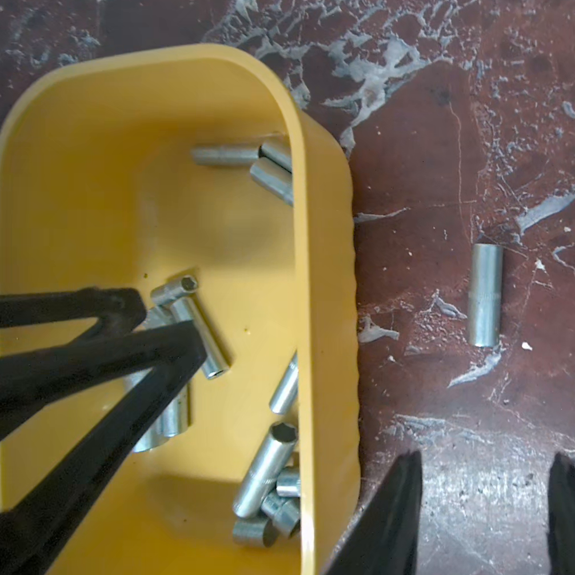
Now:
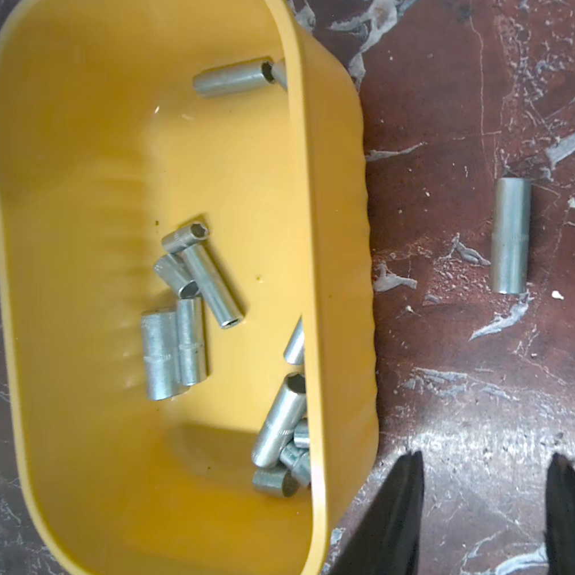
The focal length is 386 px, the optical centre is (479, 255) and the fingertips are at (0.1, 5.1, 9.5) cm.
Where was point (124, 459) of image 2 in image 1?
[98, 514]
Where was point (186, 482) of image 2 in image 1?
[159, 535]
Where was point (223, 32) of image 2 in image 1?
[224, 111]
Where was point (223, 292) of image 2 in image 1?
[210, 343]
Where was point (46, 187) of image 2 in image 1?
[43, 246]
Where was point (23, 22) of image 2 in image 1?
[37, 99]
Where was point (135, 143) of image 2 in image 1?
[130, 202]
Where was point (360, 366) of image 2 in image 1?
[347, 413]
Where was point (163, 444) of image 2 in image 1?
[137, 497]
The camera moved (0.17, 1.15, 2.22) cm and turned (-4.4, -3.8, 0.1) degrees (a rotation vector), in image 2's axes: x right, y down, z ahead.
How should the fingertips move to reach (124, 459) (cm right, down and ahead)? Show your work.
In image 1: (98, 514)
Lens distortion: small
Without the rotation = (98, 514) rotated by (4.4, 3.8, -0.1) degrees = (161, 460)
Disparity in x = 161 - 124 = 37 px
Pixels from centre = 161 - 479 = -318 px
Depth = (focal length * move right - pixels from centre * move ahead) / disparity = (386 * 0.17 - (-318) * 2.22) / 37 = (65.62 - (-705.96)) / 37 = 771.58 / 37 = 20.9 cm
Right of the camera ≈ -19.3 cm
Down from the camera ≈ 10.4 cm
From the fingertips = (right, down, depth) - fingertips = (-19.3, 10.4, 20.9) - (0.1, 5.1, 9.5) = (-19.4, 5.3, 11.4) cm
Between the fingers? no
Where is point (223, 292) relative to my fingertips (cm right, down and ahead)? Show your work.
In image 1: (210, 343)
Lens distortion: small
Without the rotation = (210, 343) rotated by (4.4, 3.8, -0.1) degrees = (250, 310)
Disparity in x = 250 - 223 = 27 px
Pixels from centre = 250 - 479 = -229 px
Depth = (focal length * move right - pixels from centre * move ahead) / disparity = (386 * 0.17 - (-229) * 2.22) / 27 = (65.62 - (-508.38)) / 27 = 574 / 27 = 21.3 cm
Right of the camera ≈ -14.2 cm
Down from the camera ≈ 1.9 cm
From the fingertips = (right, down, depth) - fingertips = (-14.2, 1.9, 21.3) - (0.1, 5.1, 9.5) = (-14.3, -3.2, 11.8) cm
Between the fingers? no
